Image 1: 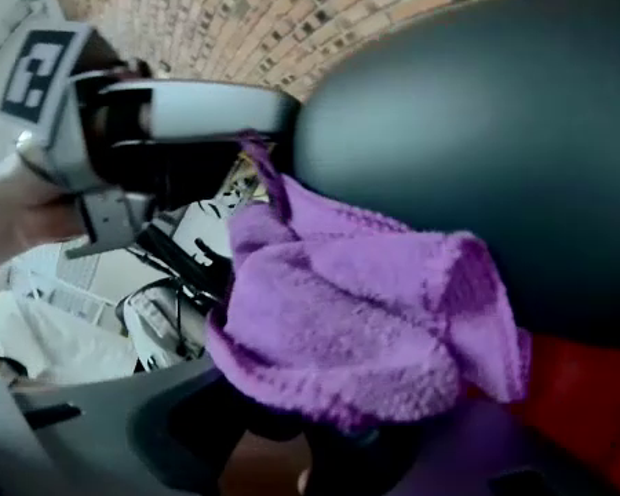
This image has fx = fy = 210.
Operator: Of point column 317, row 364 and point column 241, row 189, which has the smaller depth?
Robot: Point column 317, row 364
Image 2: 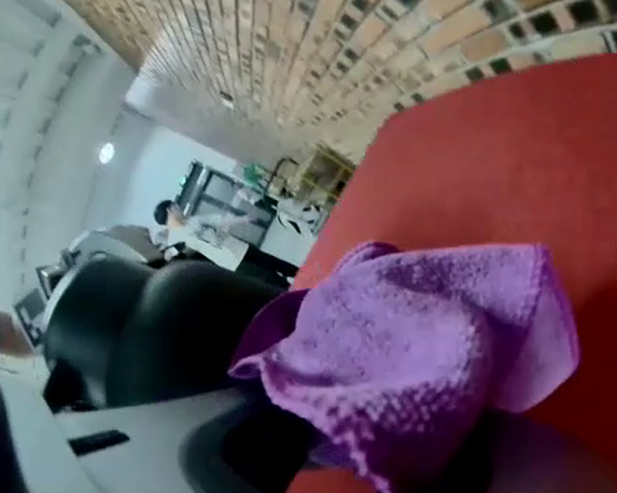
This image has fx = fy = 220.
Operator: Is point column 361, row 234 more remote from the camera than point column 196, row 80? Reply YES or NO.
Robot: NO
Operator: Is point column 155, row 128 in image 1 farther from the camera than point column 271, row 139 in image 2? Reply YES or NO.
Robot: NO
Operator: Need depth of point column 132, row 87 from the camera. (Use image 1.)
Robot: 60 millimeters
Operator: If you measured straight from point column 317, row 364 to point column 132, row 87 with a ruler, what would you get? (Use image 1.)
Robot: 147 millimeters
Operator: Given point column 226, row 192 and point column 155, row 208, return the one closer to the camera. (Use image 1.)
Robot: Point column 155, row 208
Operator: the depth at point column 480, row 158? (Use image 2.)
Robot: 156 millimeters
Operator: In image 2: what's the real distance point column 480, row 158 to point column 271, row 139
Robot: 2161 millimeters
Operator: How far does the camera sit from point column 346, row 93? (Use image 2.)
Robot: 766 millimeters
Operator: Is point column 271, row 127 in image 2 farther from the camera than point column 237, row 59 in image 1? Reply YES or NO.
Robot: YES
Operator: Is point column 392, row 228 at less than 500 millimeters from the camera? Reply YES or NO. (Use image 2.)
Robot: YES
